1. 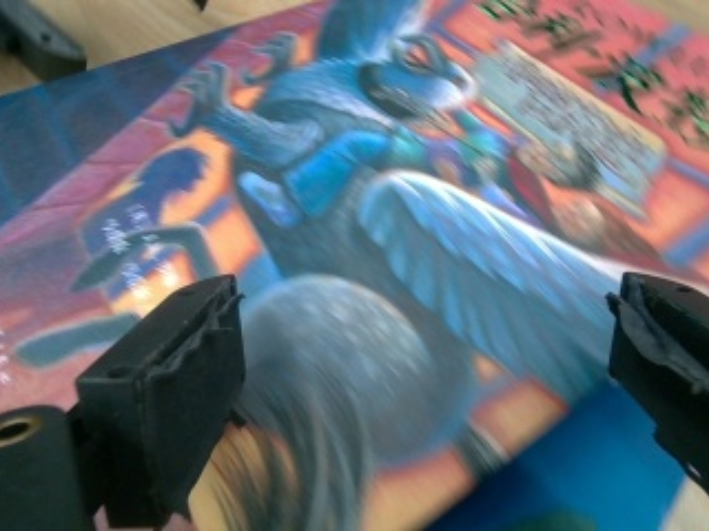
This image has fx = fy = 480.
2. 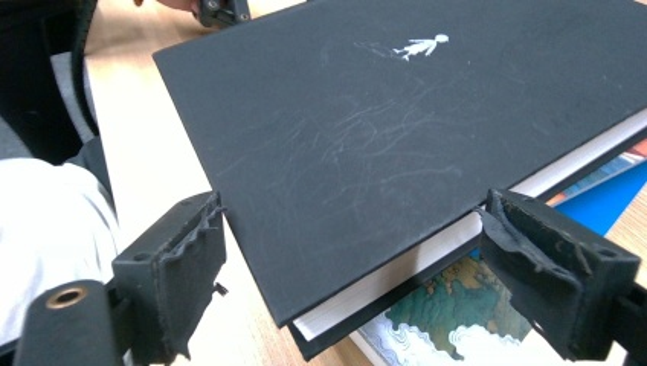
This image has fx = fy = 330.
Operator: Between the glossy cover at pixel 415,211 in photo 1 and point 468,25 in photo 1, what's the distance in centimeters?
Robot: 10.9
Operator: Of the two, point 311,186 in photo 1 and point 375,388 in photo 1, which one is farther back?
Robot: point 311,186 in photo 1
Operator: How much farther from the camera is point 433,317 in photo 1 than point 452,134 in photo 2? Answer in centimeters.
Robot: 2.5
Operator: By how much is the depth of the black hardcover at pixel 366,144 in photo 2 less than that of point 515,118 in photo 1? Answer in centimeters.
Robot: 6.9
